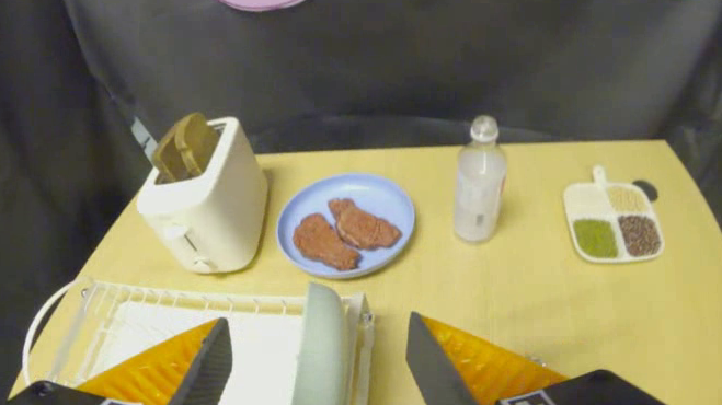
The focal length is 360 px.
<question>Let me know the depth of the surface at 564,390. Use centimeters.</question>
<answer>7.4 cm.</answer>
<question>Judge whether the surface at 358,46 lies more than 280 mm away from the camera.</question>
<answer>Yes.</answer>
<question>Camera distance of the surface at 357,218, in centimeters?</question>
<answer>52.1 cm.</answer>
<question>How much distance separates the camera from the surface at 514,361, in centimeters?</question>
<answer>10.3 cm.</answer>
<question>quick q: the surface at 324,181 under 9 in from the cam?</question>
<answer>No.</answer>
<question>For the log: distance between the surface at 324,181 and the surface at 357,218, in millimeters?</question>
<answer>107 mm.</answer>
